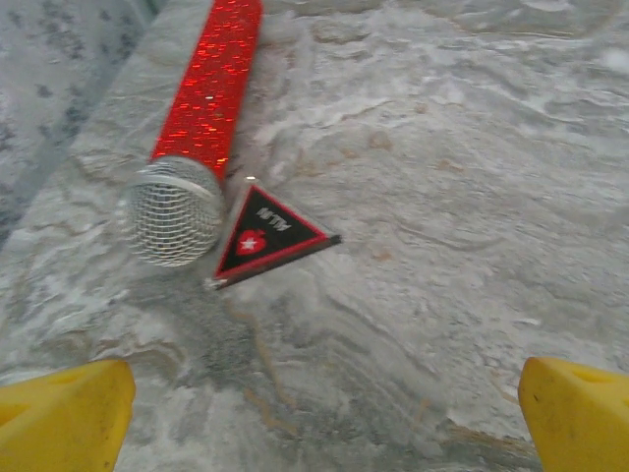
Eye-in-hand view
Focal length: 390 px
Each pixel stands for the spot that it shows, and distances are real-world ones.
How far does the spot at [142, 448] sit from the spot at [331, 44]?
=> 10.9 inches
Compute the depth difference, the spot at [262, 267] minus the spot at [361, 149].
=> -1.3 inches
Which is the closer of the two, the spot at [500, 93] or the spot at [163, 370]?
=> the spot at [163, 370]
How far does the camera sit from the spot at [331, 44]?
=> 11.2 inches
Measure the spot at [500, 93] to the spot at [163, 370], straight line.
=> 9.2 inches
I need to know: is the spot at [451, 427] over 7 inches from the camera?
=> no
